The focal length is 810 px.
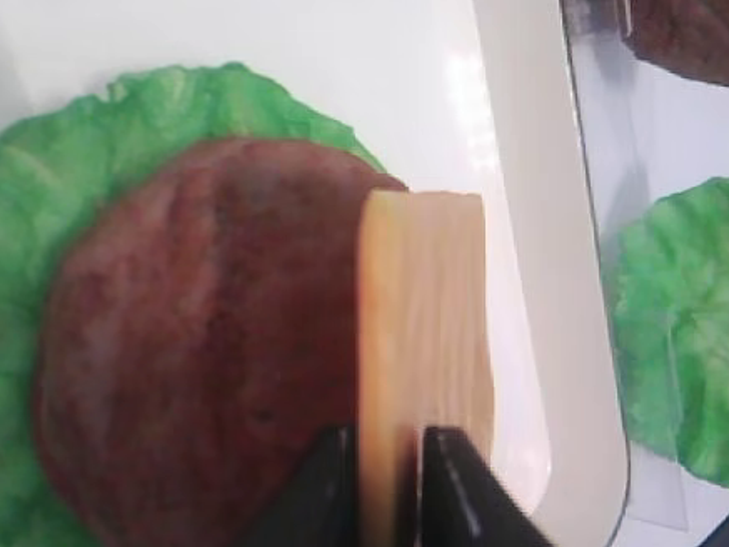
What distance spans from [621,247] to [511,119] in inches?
2.94

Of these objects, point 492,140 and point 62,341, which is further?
point 492,140

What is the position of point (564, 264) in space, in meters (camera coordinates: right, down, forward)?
(0.062, -0.003, 0.253)

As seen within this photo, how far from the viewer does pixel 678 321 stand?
29.1cm

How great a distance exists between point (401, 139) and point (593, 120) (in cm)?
9.6

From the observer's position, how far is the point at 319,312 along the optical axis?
0.520 feet

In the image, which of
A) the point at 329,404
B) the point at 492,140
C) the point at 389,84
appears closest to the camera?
the point at 329,404

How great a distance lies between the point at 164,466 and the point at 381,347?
6.2 centimetres

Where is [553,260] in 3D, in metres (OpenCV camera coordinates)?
(0.059, -0.004, 0.254)

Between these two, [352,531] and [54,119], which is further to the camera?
[54,119]

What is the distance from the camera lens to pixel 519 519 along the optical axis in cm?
8.9

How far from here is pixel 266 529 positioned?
0.287 feet

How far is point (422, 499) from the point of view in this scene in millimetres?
113

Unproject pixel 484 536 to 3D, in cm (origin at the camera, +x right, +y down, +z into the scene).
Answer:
(1.3, 2.7, 8.5)

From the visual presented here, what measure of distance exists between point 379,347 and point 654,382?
0.223 m

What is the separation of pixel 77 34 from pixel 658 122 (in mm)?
227

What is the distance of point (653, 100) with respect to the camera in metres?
0.312

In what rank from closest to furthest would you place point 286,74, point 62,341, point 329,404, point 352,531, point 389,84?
point 352,531 < point 62,341 < point 329,404 < point 286,74 < point 389,84

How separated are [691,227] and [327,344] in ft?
0.564

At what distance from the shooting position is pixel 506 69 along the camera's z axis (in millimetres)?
241

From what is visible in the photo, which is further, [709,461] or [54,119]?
[709,461]

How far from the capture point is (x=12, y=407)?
0.144 metres

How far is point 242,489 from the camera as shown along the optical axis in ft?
0.491
